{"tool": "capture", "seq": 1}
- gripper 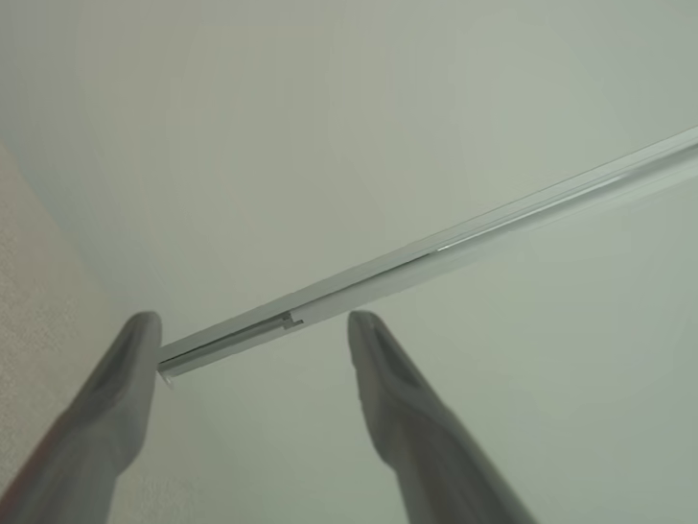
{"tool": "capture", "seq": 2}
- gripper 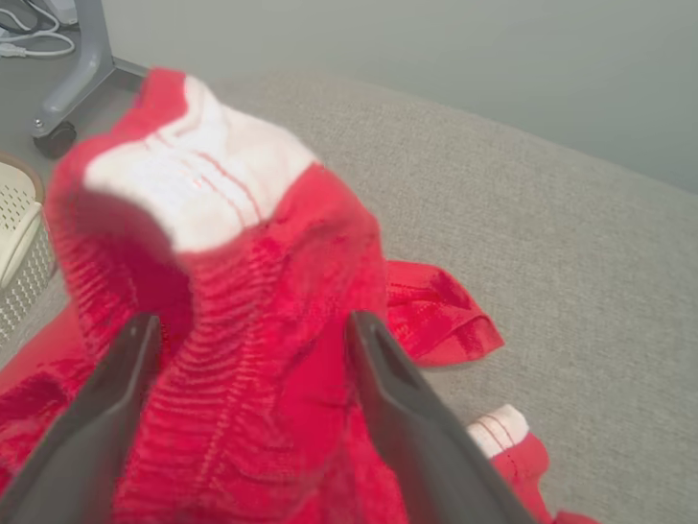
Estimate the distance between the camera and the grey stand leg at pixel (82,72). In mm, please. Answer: 704 millimetres
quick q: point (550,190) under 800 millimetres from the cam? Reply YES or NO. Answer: YES
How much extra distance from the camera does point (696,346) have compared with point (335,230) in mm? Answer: 189 millimetres
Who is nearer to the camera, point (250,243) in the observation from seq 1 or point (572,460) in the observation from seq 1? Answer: point (250,243) in the observation from seq 1
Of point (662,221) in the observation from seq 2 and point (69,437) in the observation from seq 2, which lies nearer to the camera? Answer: point (69,437) in the observation from seq 2
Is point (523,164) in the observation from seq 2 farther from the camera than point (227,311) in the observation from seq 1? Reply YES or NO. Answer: NO
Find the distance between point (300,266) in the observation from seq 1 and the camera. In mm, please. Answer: 763 millimetres
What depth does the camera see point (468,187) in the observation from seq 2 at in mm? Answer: 319 millimetres
